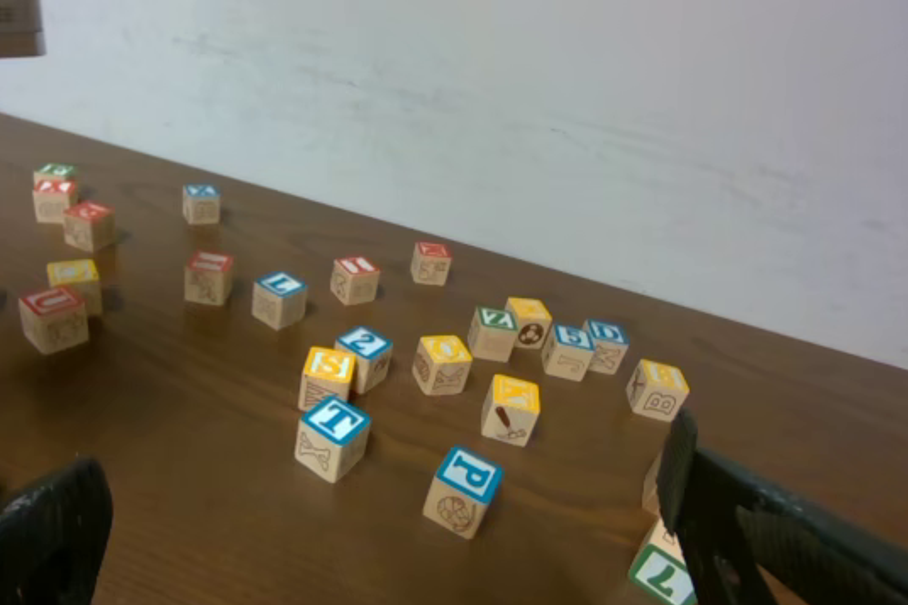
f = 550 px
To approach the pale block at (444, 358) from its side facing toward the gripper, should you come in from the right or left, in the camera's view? left
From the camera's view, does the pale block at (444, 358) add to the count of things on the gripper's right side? yes
